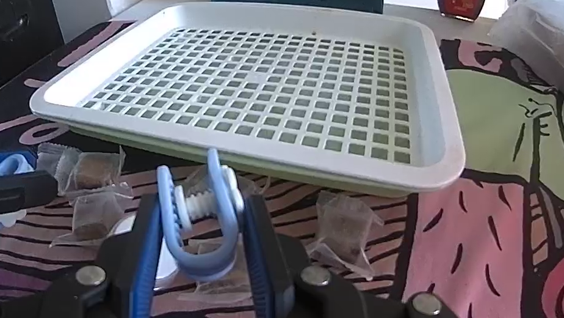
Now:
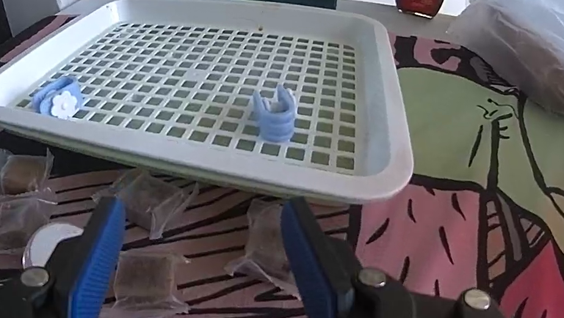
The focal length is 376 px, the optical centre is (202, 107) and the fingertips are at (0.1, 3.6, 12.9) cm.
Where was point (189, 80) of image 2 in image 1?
[251, 82]
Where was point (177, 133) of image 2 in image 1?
[244, 131]
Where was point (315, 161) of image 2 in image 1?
[375, 156]
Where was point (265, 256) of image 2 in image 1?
[336, 242]
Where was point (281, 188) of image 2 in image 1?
[348, 179]
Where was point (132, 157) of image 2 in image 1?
[203, 153]
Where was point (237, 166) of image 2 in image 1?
[304, 159]
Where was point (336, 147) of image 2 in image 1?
[393, 143]
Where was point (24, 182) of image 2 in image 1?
[98, 178]
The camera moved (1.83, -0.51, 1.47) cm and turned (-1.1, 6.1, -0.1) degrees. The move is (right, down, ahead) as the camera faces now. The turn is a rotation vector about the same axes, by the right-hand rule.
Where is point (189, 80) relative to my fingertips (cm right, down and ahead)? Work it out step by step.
Same point in image 1: (251, 82)
Lens distortion: small
With the camera's turn undone = (251, 82) rotated by (1.1, -6.1, 0.1) degrees = (211, 75)
Shift in x = 211 - 189 = 22 px
Pixels from centre = 211 - 202 = 9 px
Depth = (focal length × move right - pixels from centre × move ahead) / shift = (376 × 1.83 - 9 × 1.47) / 22 = (688.08 - 13.23) / 22 = 674.85 / 22 = 30.7 cm
Right of the camera = (x - centre x) × depth / focal length = (189 - 202) × 30.7 / 376 = -1.1 cm
Down from the camera = (y - centre y) × depth / focal length = (80 - 107) × 30.7 / 376 = -2.2 cm
Offset = (right, down, depth) - fingertips = (-1.1, -2.2, 30.7) - (0.1, 3.6, 12.9) = (-1.2, -5.8, 17.8) cm
Between the fingers? no
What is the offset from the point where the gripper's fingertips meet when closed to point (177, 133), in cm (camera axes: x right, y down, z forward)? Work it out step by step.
Same point in image 1: (244, 131)
Lens distortion: small
With the camera's turn undone = (244, 131) rotated by (1.1, -6.1, 0.1) degrees = (204, 124)
Shift in x = 204 - 177 = 27 px
Pixels from centre = 204 - 202 = 2 px
Depth = (focal length × move right - pixels from centre × move ahead) / shift = (376 × 1.83 - 2 × 1.47) / 27 = (688.08 - 2.94) / 27 = 685.14 / 27 = 25.4 cm
Right of the camera = (x - centre x) × depth / focal length = (177 - 202) × 25.4 / 376 = -1.7 cm
Down from the camera = (y - centre y) × depth / focal length = (133 - 107) × 25.4 / 376 = 1.8 cm
Offset = (right, down, depth) - fingertips = (-1.7, 1.8, 25.4) - (0.1, 3.6, 12.9) = (-1.8, -1.8, 12.5) cm
Between the fingers? no
